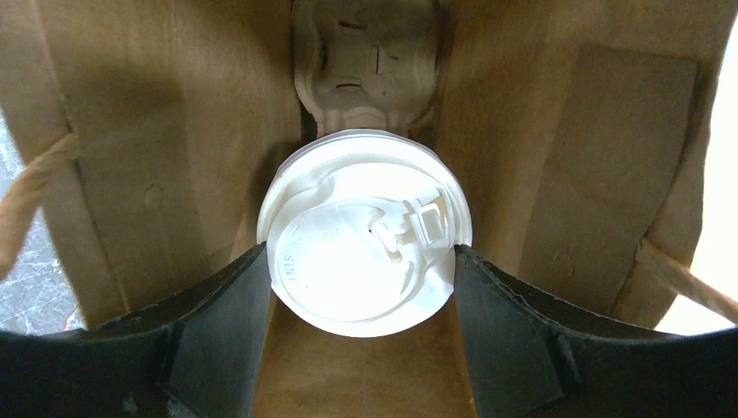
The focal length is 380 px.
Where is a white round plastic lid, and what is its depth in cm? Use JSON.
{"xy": [365, 219], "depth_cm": 13.9}
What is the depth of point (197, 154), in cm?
12.9
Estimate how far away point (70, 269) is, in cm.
8.5
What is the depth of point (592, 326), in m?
0.070
